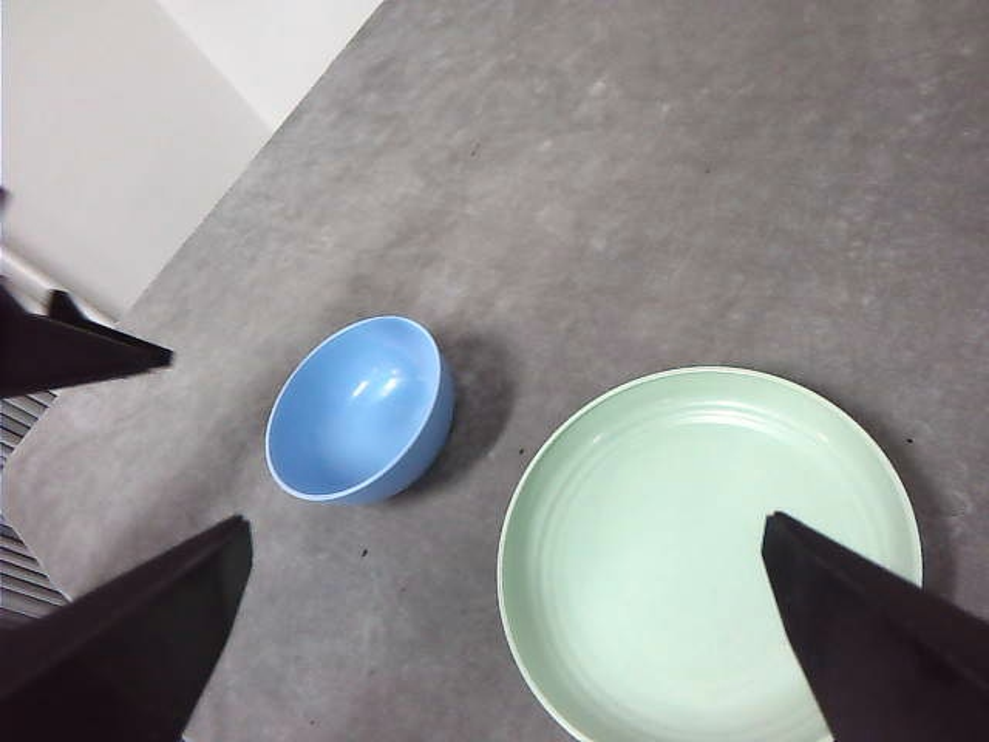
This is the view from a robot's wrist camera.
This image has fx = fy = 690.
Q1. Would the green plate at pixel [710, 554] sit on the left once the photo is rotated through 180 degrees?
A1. yes

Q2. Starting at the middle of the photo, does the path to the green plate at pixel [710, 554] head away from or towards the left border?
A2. away from

